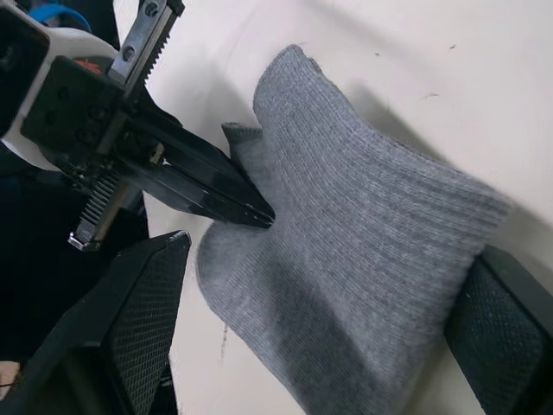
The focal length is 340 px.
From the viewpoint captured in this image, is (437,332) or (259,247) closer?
(437,332)

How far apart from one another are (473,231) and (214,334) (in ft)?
0.37

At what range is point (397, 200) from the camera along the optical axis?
0.254 feet

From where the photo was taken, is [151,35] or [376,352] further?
[151,35]

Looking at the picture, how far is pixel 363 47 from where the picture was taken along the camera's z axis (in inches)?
5.15

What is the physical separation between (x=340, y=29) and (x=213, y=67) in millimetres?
103

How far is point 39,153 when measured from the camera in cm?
14.1

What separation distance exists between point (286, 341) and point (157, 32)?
123mm

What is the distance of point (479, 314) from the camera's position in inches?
2.82

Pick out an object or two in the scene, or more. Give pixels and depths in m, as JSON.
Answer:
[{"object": "grey fabric", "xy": [364, 200], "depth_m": 0.085}]

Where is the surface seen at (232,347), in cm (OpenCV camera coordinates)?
(-1.8, 5.7, 13.6)

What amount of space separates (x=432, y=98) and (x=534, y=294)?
63 millimetres

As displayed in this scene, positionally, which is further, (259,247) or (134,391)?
(259,247)

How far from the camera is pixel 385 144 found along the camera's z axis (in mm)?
81

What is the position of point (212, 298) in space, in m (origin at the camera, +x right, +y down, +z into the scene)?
(-0.025, 0.036, 0.131)

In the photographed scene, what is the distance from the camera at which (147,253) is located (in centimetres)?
7.7

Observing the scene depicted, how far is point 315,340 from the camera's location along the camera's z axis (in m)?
0.10

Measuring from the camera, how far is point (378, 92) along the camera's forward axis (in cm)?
11.8
